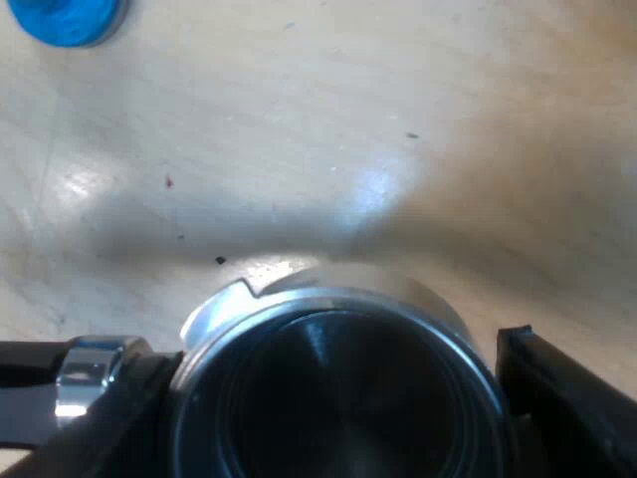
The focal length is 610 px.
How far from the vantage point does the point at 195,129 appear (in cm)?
24.9

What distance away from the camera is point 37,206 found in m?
0.270

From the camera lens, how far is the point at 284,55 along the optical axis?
0.777 ft

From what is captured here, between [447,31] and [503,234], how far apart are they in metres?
0.078

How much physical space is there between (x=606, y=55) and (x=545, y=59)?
0.020 metres

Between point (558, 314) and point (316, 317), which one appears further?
point (558, 314)

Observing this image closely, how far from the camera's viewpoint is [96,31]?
240mm

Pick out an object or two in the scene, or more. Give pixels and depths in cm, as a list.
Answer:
- blue disc-shaped tamper (65, 19): 23.6 cm

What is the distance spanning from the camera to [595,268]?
0.225 meters

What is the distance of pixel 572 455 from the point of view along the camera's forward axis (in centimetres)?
8.6

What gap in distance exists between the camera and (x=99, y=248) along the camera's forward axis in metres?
0.267

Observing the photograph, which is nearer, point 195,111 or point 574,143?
point 574,143

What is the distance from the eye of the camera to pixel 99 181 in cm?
26.2

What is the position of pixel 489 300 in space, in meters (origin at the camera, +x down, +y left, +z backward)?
(0.019, -0.062, -0.235)

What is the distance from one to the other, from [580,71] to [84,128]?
0.197 meters

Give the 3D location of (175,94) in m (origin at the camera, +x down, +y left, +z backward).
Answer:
(-0.063, 0.062, -0.248)

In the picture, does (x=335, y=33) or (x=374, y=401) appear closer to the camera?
(x=374, y=401)
